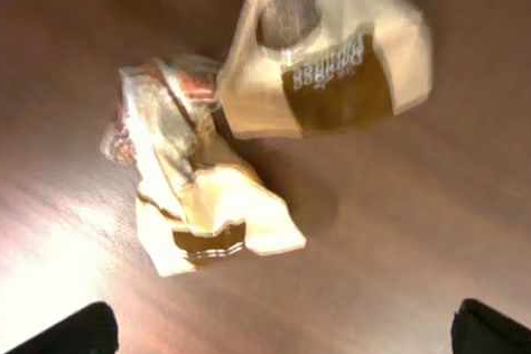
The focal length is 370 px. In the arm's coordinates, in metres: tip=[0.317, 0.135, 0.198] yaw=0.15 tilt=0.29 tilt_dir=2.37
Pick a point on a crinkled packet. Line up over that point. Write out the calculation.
Crinkled packet: pixel (210, 213)
Where the gripper would land: (338, 177)
Offset right in the picture: about -0.098 m
Offset up in the picture: about -0.027 m
Picture right, in the arm's axes = (cos(yaw), sin(yaw)) = (cos(0.15), sin(0.15)) = (0.989, 0.149)
Picture up, in the arm's axes = (-sin(yaw), cos(yaw)) = (-0.149, 0.989)
Move = offset right * picture right + offset up * picture up = -0.098 * (0.989, 0.149) + (-0.027) * (-0.149, 0.989) = (-0.093, -0.041) m
Goal = tip + move = (0.317, 0.135) + (-0.093, -0.041) = (0.224, 0.094) m
Distance to move = sqrt((-0.093)^2 + (-0.041)^2) = 0.102 m
Lined up to begin with (within 0.02 m)? 0.102 >= 0.02, so no
